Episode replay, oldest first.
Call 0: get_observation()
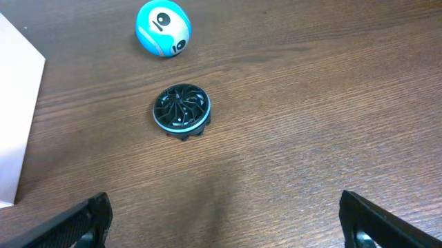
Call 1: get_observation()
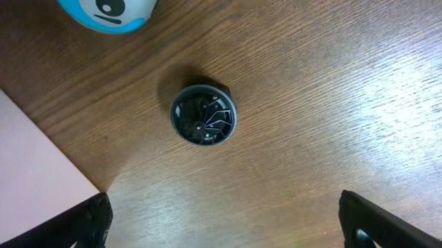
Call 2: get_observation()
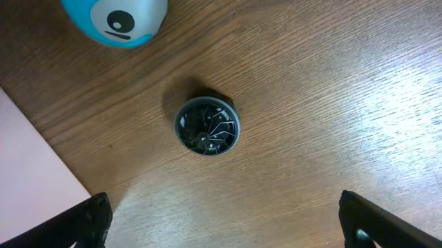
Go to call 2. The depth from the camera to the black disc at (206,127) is 17.4 cm.
